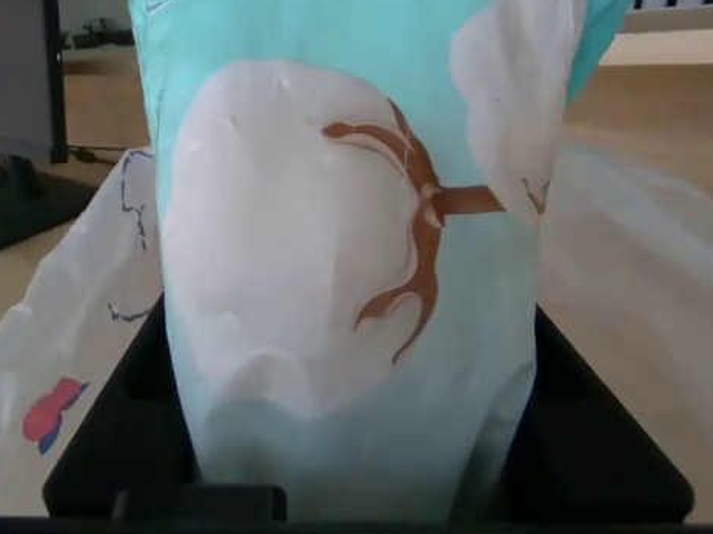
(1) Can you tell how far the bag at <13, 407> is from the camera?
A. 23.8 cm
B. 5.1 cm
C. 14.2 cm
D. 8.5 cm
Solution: C
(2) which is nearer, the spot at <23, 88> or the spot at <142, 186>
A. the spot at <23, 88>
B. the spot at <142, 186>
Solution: B
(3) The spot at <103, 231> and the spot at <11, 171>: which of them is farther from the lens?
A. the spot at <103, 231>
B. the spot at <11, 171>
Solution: B
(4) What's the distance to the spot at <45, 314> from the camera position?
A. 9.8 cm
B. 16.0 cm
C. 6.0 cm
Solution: B
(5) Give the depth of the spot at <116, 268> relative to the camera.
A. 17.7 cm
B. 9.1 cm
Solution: A
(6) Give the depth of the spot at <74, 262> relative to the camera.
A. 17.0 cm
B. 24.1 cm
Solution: A
